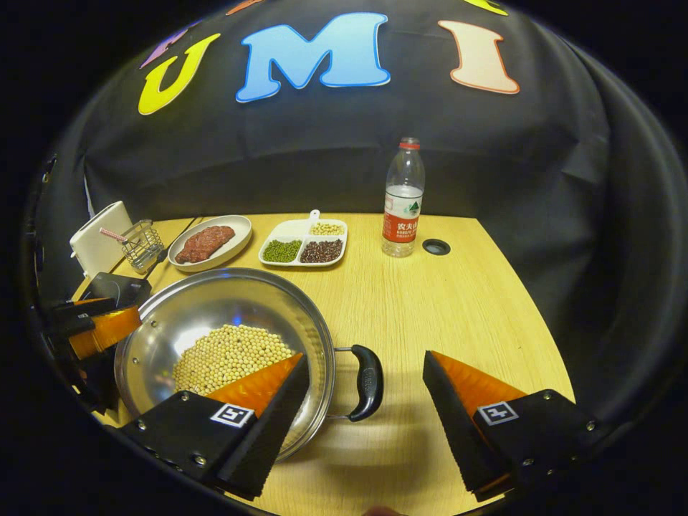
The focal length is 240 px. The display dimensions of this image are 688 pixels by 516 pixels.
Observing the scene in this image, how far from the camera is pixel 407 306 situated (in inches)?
11.69

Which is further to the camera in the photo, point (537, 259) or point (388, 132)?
point (537, 259)

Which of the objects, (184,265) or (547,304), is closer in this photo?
(184,265)

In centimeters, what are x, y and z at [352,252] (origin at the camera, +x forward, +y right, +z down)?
(41.5, 1.6, -1.1)

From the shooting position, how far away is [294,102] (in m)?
0.38

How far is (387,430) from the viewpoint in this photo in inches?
6.26

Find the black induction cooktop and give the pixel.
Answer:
(115, 288)

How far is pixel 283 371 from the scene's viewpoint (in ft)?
0.39

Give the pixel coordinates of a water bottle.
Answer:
(403, 197)

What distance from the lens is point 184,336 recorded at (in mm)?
238

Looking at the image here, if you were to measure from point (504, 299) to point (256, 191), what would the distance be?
0.59 metres

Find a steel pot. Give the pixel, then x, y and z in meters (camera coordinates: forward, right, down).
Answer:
(226,301), at (0.270, -0.154, 0.063)

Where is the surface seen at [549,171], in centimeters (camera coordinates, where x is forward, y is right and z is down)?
(34.6, 47.9, -24.2)

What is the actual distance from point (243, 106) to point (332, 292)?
510 millimetres

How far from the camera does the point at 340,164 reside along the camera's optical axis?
1.533 ft

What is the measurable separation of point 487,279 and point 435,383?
28.3cm

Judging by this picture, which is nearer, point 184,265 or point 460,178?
point 184,265

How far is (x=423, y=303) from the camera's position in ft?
0.98

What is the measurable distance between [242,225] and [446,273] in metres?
0.46

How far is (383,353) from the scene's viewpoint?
0.786 feet
